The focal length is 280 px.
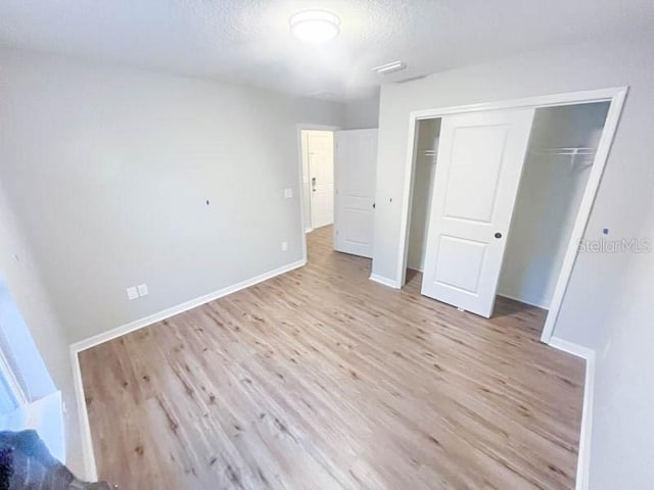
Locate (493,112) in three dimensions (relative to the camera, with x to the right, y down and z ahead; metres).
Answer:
(1.39, -1.11, 2.31)

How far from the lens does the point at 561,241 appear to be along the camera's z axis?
272cm

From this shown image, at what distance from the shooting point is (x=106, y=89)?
216cm

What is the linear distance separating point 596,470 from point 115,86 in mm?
3831

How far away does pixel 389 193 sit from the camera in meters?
3.18

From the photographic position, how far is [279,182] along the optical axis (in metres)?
3.54

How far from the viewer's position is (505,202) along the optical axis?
2418 mm

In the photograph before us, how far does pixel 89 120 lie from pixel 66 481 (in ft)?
8.24

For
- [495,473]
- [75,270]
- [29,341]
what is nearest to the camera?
[29,341]

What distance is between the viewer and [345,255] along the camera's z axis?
14.9 feet

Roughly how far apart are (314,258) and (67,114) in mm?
3134

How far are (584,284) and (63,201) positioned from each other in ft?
13.3

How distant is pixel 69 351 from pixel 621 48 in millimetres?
4479

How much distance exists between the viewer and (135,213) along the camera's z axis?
2.48m

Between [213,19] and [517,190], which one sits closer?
[213,19]

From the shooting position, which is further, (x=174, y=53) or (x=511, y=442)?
(x=174, y=53)

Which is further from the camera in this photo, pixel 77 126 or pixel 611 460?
pixel 77 126

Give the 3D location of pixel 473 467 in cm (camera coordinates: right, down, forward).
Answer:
(79, 120, 149)

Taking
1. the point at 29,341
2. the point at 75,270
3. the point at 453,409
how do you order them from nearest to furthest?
1. the point at 29,341
2. the point at 453,409
3. the point at 75,270

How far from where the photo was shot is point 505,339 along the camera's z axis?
247 cm

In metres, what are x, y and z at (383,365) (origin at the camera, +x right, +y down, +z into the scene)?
(0.45, 0.96, 2.19)

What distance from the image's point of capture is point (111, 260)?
243 cm

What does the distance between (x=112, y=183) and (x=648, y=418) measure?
11.0 ft
